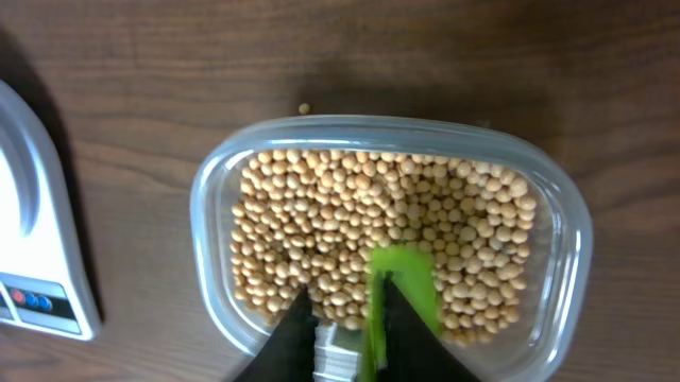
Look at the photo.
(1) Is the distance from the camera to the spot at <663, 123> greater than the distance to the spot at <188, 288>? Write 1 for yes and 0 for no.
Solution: 0
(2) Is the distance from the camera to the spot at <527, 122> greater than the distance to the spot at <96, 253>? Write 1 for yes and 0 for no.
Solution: 0
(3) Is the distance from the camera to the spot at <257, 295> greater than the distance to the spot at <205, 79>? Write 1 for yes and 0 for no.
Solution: 0
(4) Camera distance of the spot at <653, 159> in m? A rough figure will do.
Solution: 0.17 m
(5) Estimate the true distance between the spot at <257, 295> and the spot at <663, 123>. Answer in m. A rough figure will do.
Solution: 0.22 m
